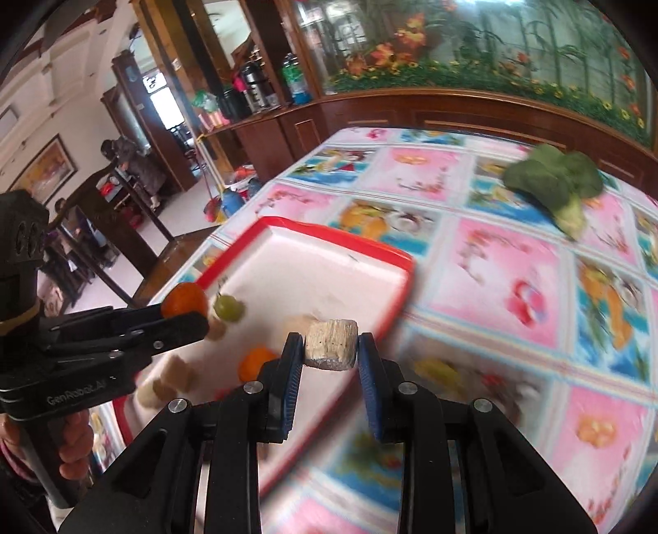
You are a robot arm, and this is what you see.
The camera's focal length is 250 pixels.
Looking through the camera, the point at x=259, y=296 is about 25.0 centimeters away.
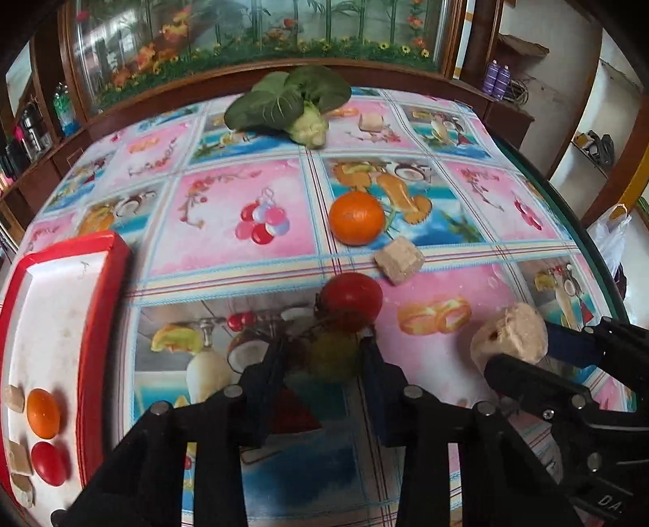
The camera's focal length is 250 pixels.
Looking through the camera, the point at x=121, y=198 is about 20.1 centimeters away.
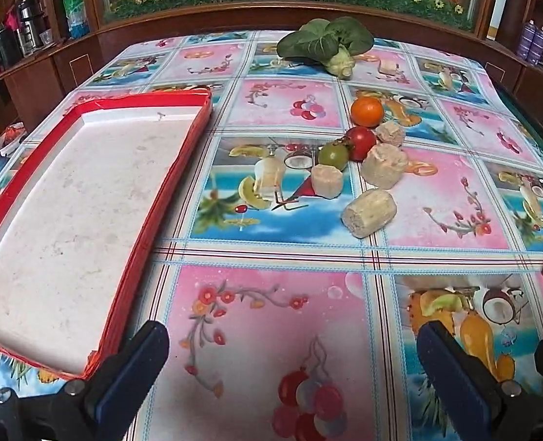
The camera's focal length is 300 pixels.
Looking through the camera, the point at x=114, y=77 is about 42.6 centimeters away.
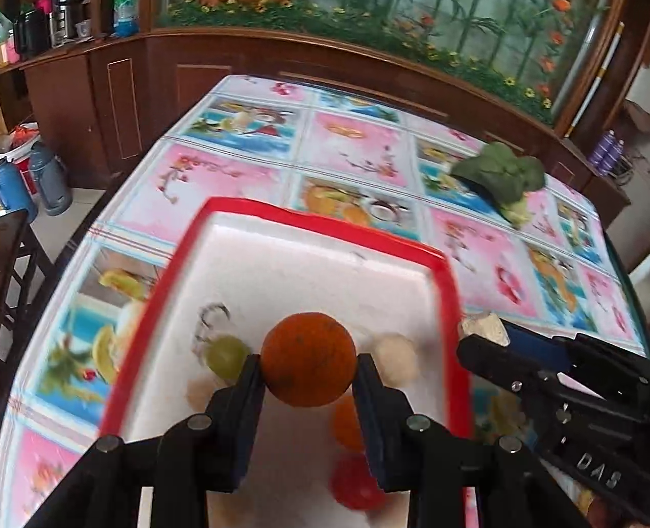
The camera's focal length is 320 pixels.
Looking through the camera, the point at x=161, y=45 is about 85.6 centimeters away.
